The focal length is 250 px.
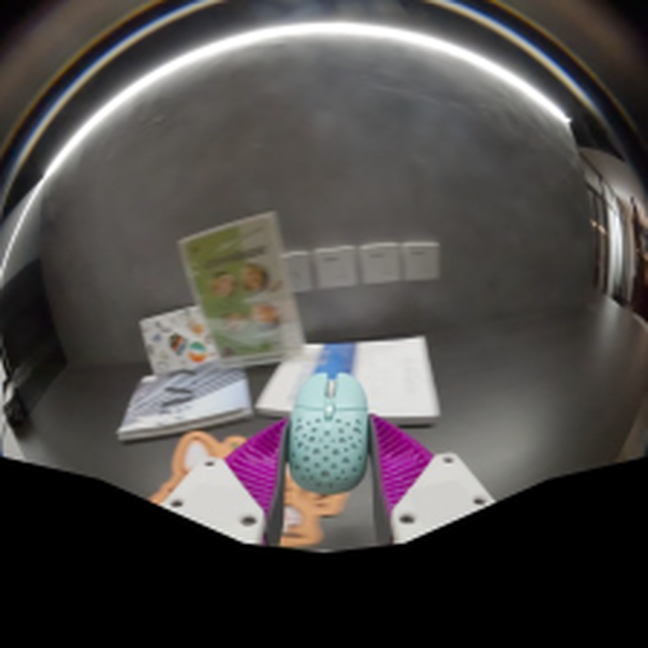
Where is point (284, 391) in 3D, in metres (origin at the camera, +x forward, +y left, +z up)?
(0.444, 0.072, -0.124)

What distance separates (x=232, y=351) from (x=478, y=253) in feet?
2.160

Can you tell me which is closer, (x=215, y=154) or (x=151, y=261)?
(x=215, y=154)

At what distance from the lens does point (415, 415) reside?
35.6 centimetres

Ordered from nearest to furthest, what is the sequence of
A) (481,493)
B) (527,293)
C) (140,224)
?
(481,493) → (140,224) → (527,293)

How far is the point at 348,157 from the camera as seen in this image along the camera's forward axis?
462 millimetres

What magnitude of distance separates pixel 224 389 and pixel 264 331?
15.1cm

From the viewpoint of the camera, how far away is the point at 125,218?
47.0cm

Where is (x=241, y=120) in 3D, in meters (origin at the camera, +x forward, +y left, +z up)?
(0.409, 0.189, 0.464)

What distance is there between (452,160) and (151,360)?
0.921 meters

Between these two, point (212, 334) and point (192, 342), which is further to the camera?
point (192, 342)

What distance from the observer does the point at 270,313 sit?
1.699 feet

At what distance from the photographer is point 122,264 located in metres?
0.518

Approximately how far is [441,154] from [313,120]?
0.307 metres

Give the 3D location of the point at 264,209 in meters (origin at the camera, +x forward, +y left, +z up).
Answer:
(0.503, 0.130, 0.248)

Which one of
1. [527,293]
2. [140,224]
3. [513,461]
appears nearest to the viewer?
[513,461]

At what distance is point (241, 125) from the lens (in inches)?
16.36

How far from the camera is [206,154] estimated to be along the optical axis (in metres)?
0.438

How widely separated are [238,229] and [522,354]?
2.258ft

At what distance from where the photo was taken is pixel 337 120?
0.422m

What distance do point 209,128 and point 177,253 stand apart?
1.055 feet

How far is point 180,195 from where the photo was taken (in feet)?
1.543

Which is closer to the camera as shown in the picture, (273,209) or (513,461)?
(513,461)
